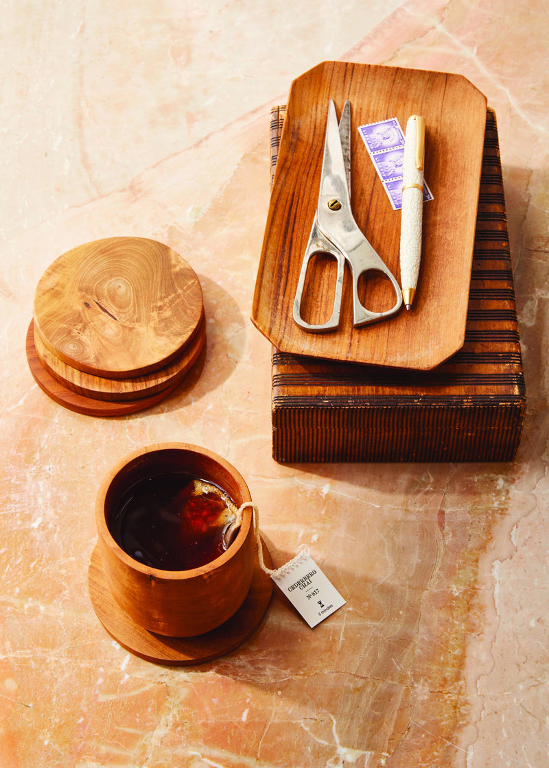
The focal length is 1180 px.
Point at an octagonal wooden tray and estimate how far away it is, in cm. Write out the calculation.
Position in the image: (376, 211)
Opposite edges: (359, 361), (392, 68)
Span in the image = sqrt((392 - 359)^2 + (361 - 68)^2) = 295 px
True span: about 20.8 cm
Depth = focal length * true span / span in the image = 1180 * 20.8 / 295 = 83.2 cm
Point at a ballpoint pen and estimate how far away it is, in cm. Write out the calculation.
Position in the image: (412, 208)
Opposite edges: (408, 308), (416, 114)
Span in the image = sqrt((416 - 408)^2 + (308 - 114)^2) = 194 px
True span: about 13.5 cm
Depth = focal length * true span / span in the image = 1180 * 13.5 / 194 = 82.1 cm
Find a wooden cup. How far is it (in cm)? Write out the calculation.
Position in the image: (177, 588)
Opposite edges: (163, 444), (187, 636)
Span in the image = sqrt((187 - 163)^2 + (636 - 444)^2) = 193 px
True span: about 11.2 cm
Depth = focal length * true span / span in the image = 1180 * 11.2 / 193 = 68.5 cm
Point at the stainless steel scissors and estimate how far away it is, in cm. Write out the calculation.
Position in the image: (339, 230)
Opposite edges: (330, 99), (355, 325)
Span in the image = sqrt((355 - 330)^2 + (325 - 99)^2) = 227 px
True span: about 15.7 cm
Depth = focal length * true span / span in the image = 1180 * 15.7 / 227 = 81.6 cm
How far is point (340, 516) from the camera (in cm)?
80.2
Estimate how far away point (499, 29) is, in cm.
107.9
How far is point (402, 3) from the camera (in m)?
1.10
